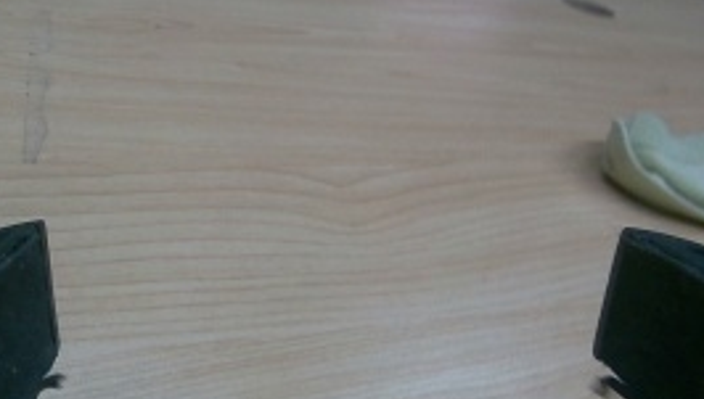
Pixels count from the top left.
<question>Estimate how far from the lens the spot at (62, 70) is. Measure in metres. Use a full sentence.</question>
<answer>The depth of the spot at (62, 70) is 0.268 m.</answer>
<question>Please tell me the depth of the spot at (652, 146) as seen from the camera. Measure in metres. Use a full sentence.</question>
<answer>In camera coordinates, the spot at (652, 146) has a depth of 0.303 m.</answer>
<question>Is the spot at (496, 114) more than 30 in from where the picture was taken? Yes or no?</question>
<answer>no</answer>
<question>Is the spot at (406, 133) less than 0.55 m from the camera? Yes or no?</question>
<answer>yes</answer>
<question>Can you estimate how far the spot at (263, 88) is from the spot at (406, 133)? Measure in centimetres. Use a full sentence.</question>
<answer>As the crow flies, the spot at (406, 133) to the spot at (263, 88) is 7.7 cm.</answer>
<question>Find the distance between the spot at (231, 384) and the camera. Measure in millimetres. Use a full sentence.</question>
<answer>The spot at (231, 384) has a depth from the camera of 153 mm.</answer>
